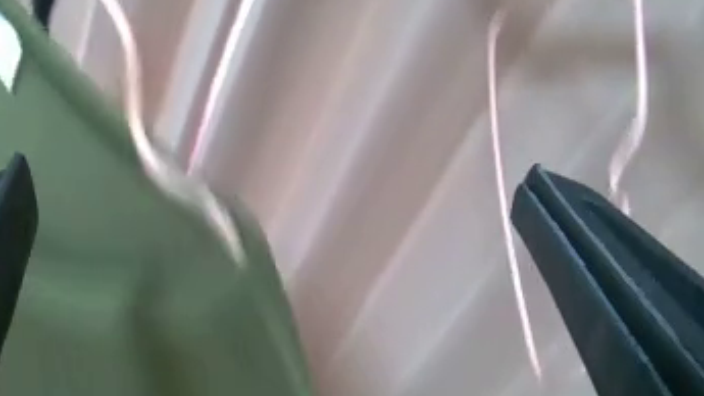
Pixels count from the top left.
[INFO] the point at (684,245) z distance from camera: 686 millimeters
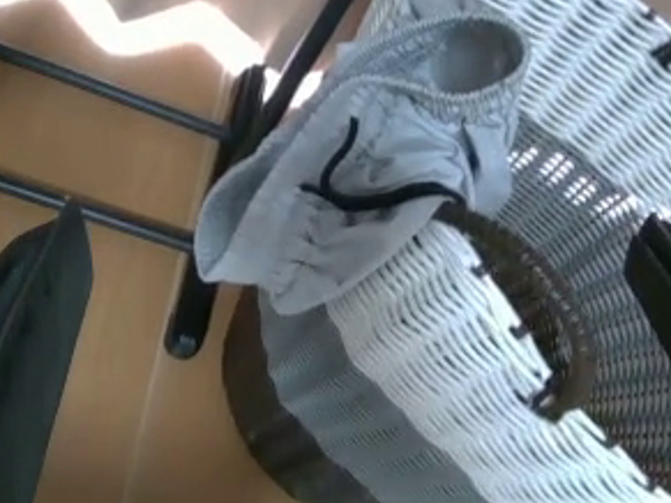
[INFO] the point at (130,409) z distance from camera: 747 millimeters
